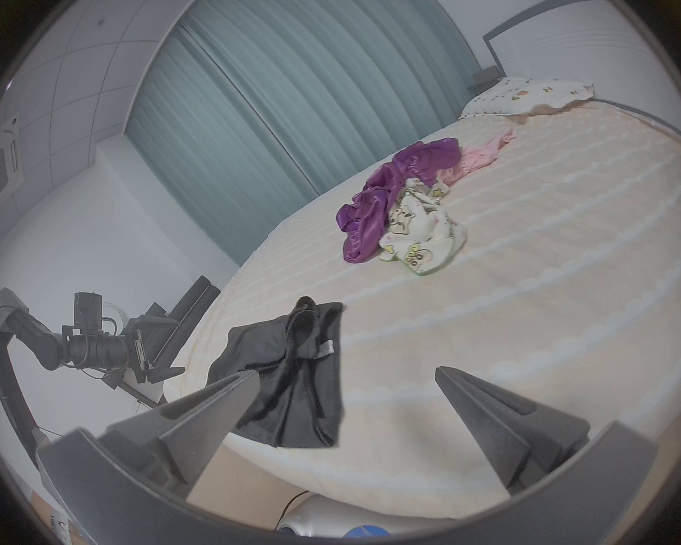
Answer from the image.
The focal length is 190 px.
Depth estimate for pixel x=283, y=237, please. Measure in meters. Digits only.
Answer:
1.031
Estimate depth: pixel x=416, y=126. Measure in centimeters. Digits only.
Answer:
121.6
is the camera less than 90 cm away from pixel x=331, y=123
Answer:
no
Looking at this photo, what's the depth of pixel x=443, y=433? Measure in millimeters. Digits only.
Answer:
110
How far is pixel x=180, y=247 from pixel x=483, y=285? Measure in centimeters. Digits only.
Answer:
274.2
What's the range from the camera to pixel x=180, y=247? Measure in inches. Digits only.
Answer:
75.6
